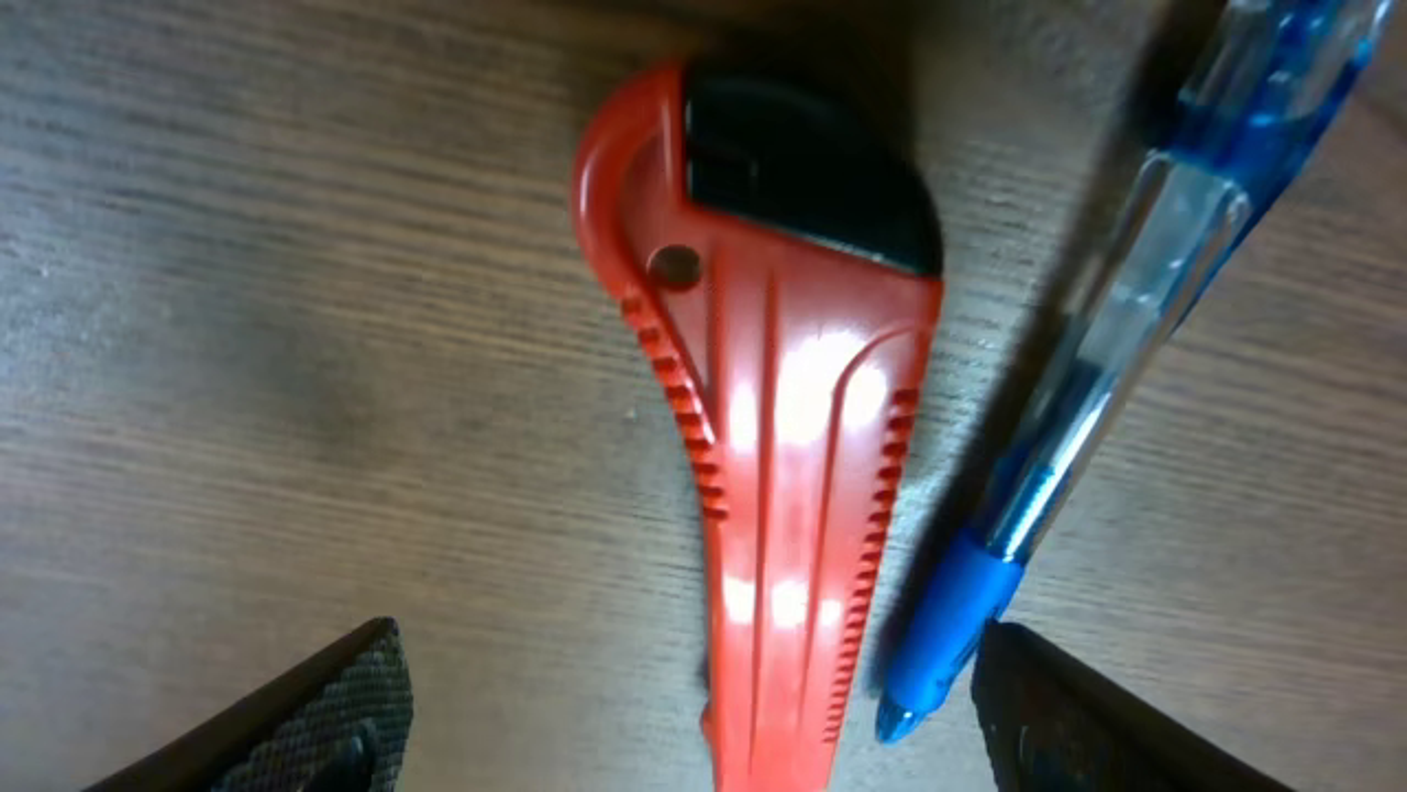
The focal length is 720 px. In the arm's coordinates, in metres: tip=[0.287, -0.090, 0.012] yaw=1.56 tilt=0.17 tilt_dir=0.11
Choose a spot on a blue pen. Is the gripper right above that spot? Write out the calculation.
Blue pen: at (1287, 56)
Going straight down, the gripper lands at: (694, 582)
Error right in the picture ≈ 0.055 m
Error up in the picture ≈ 0.072 m
Picture right, in the arm's axes = (cos(yaw), sin(yaw)) = (cos(1.56), sin(1.56)) = (0.011, 1.000)
Picture up, in the arm's axes = (-sin(yaw), cos(yaw)) = (-1.000, 0.011)
Move = error right × picture right + error up × picture up = 0.055 × (0.011, 1.000) + 0.072 × (-1.000, 0.011) = (-0.071, 0.056) m
Goal = tip + move = (0.287, -0.090) + (-0.071, 0.056) = (0.216, -0.034) m
Distance to move = √((-0.071)² + 0.056²) = 0.090 m
Lined up (within 0.02 m)? 0.090 ≥ 0.02, so no
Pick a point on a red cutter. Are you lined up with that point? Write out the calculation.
Red cutter: at (759, 227)
Going straight down, the gripper lands at: (694, 582)
Error right in the picture ≈ 0.006 m
Error up in the picture ≈ 0.057 m
Picture right, in the arm's axes = (cos(yaw), sin(yaw)) = (cos(1.56), sin(1.56)) = (0.011, 1.000)
Picture up, in the arm's axes = (-sin(yaw), cos(yaw)) = (-1.000, 0.011)
Move = error right × picture right + error up × picture up = 0.006 × (0.011, 1.000) + 0.057 × (-1.000, 0.011) = (-0.057, 0.007) m
Goal = tip + move = (0.287, -0.090) + (-0.057, 0.007) = (0.230, -0.083) m
Distance to move = √((-0.057)² + 0.007²) = 0.057 m
Lined up (within 0.02 m)? 0.057 ≥ 0.02, so no
